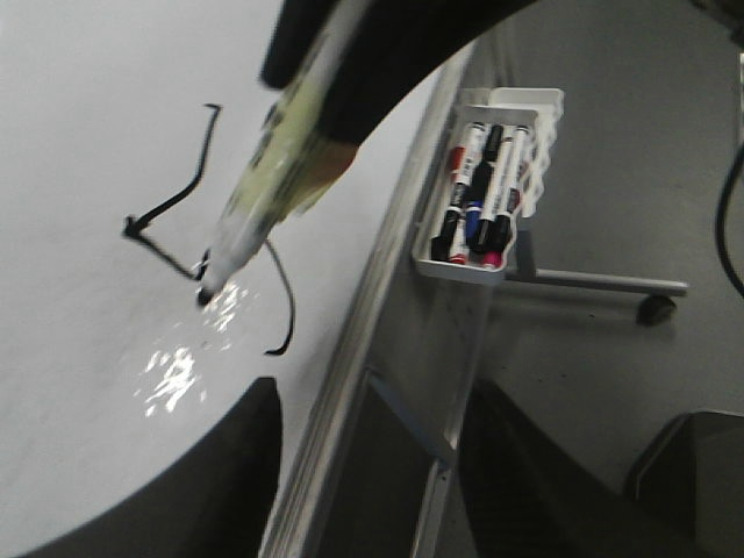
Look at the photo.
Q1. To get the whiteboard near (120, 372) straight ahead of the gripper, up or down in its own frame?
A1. down

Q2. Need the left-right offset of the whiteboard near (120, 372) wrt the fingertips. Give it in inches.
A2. left by 4.4 in

